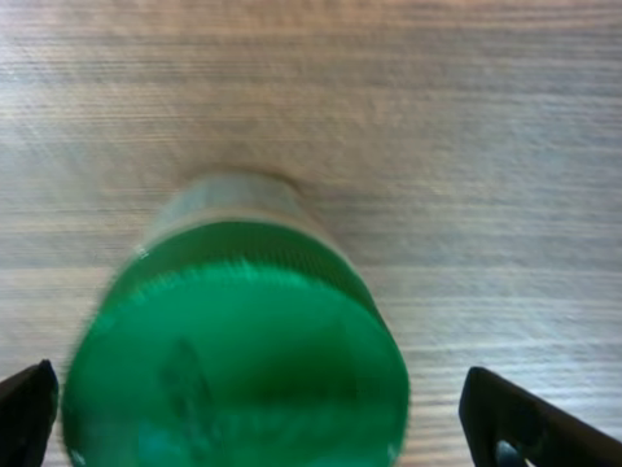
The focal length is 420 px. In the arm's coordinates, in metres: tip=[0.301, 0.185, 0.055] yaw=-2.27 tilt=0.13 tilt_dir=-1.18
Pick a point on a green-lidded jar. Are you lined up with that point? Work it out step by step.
Green-lidded jar: pixel (239, 371)
Where the gripper would land: (258, 387)
Gap right in the image ≈ -0.004 m
Gap up in the image ≈ 0.017 m
Image right, in the arm's axes = (cos(yaw), sin(yaw)) = (cos(-2.27), sin(-2.27)) = (-0.644, -0.765)
Image up, in the arm's axes = (-sin(yaw), cos(yaw)) = (0.765, -0.644)
Move = gap right × image right + gap up × image up = -0.004 × (-0.644, -0.765) + 0.017 × (0.765, -0.644) = (0.016, -0.008) m
Goal = tip + move = (0.301, 0.185) + (0.016, -0.008) = (0.317, 0.177) m
Length of the move = √(0.016² + (-0.008)²) = 0.018 m
Lined up (within 0.02 m)? 0.018 < 0.02, so yes
